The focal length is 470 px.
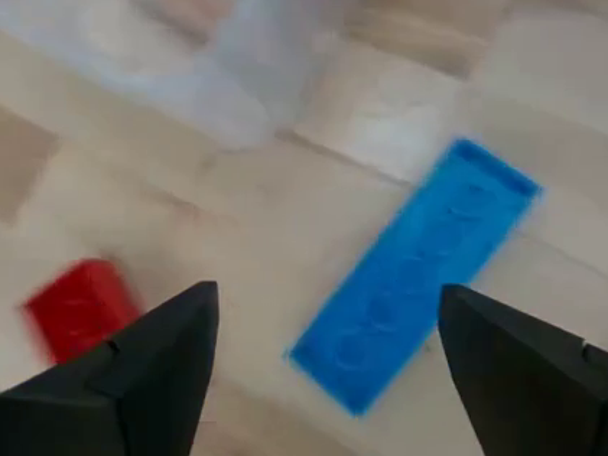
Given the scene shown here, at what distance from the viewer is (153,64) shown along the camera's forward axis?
0.20 meters

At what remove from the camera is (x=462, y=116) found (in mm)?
173

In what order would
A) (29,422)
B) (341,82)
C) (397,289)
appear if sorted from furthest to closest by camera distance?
1. (341,82)
2. (397,289)
3. (29,422)

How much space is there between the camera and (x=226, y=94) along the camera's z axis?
190mm

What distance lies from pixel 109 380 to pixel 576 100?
17.3cm

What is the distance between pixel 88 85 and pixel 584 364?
0.21 m

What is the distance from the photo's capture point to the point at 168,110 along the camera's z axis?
19.4cm

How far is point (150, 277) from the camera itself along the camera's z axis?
0.19m

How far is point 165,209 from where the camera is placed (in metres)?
0.19

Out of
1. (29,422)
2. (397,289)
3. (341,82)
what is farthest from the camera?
(341,82)

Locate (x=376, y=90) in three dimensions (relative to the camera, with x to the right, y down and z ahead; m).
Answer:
(0.027, -0.053, 0.180)

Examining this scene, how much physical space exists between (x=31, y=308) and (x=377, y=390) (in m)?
0.13

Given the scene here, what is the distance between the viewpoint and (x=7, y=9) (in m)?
0.22

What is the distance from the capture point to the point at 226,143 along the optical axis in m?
0.19

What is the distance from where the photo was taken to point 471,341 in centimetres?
9.2

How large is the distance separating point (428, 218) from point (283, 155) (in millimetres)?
60

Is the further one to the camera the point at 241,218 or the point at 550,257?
the point at 241,218

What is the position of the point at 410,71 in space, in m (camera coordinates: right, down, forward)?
(0.040, -0.059, 0.178)

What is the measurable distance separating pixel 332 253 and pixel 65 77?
0.473 feet

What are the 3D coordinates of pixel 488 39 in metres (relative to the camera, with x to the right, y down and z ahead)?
(0.068, -0.070, 0.175)

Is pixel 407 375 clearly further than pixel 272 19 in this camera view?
No

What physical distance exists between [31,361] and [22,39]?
0.15 meters
